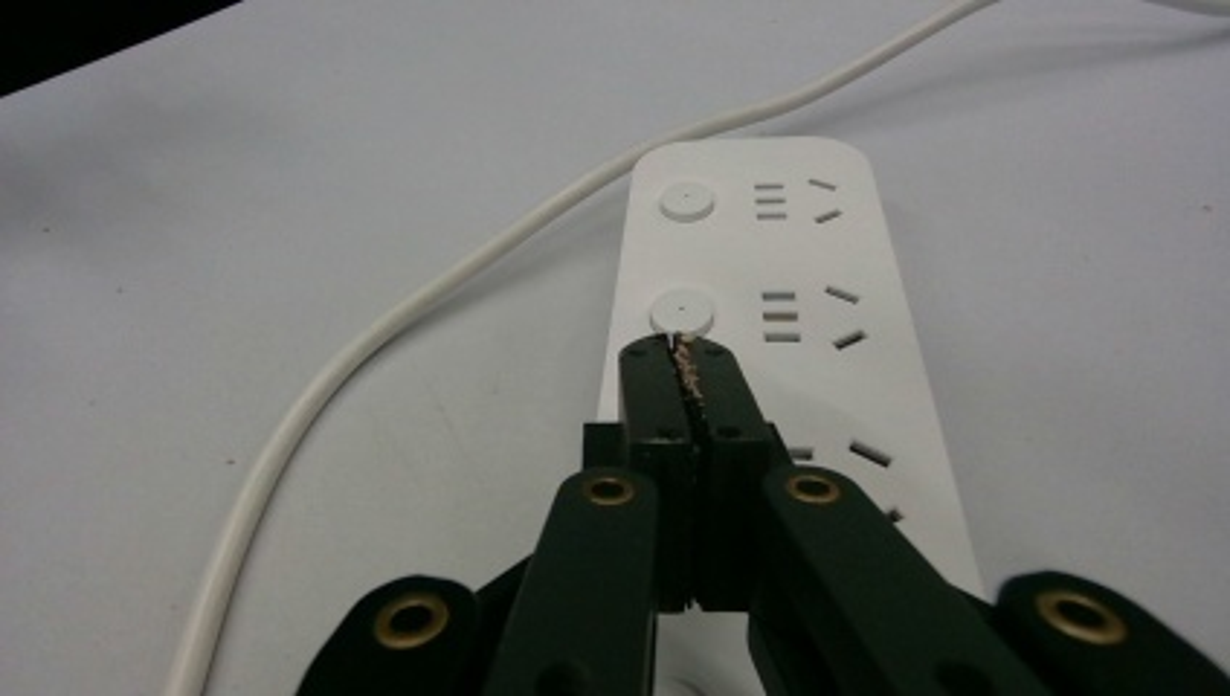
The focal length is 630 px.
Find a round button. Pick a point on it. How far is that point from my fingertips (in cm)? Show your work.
Where the fingertips would meet: at (664, 384), depth ≈ 11.2 cm
Round button: at (680, 311), depth ≈ 14.3 cm
Ahead = object depth - fingertip depth = 14.3 - 11.2 = 3.1 cm
Right of the fingertips ≈ 0.6 cm
Down from the fingertips ≈ -1.5 cm
Total distance = sqrt(ahead^2 + right^2 + down^2) = sqrt(3.1^2 + 0.6^2 + (-1.5)^2) = 3.5 cm
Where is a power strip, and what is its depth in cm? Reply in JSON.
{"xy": [758, 262], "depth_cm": 15.2}
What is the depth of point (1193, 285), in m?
0.172
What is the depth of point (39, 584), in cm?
15.1
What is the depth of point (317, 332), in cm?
19.7
